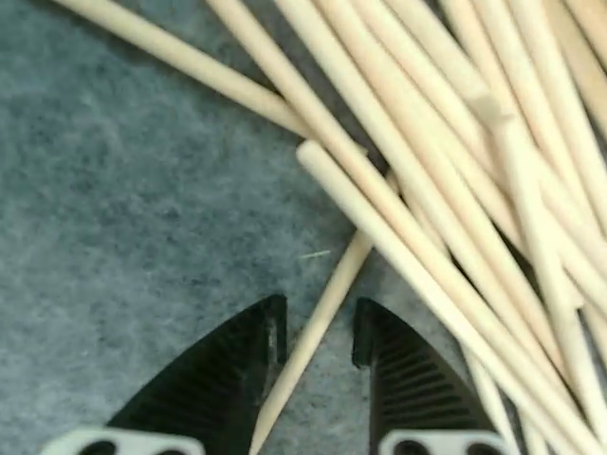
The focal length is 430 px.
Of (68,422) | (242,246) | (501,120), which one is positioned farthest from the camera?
(68,422)

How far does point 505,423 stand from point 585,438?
0.020 metres

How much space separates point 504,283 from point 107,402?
0.120 meters

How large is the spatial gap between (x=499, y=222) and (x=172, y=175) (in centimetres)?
7.9

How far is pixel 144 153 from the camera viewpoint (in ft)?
0.339

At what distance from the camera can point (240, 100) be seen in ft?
0.316

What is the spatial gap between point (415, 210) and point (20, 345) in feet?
0.396

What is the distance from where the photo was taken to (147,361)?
4.95 inches

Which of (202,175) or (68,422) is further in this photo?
(68,422)

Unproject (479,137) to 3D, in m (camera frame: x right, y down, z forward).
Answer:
(0.035, -0.019, 0.093)

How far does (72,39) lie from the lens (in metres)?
0.095

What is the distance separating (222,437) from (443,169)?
7.1 centimetres

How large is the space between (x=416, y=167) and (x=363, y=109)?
18 mm

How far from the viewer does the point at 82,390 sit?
13.1 centimetres

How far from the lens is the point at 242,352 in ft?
0.328

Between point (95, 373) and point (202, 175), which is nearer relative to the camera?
point (202, 175)

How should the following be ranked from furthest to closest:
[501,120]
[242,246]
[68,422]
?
[68,422], [242,246], [501,120]

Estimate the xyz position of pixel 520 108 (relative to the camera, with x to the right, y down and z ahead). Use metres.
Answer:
(0.044, -0.025, 0.092)

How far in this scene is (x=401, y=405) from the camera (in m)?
0.085

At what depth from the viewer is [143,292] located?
11.7 centimetres

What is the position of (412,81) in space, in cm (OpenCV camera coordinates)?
(2.1, -3.1, 9.1)

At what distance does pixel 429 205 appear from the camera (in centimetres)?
9.9

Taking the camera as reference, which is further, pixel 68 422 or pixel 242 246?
pixel 68 422
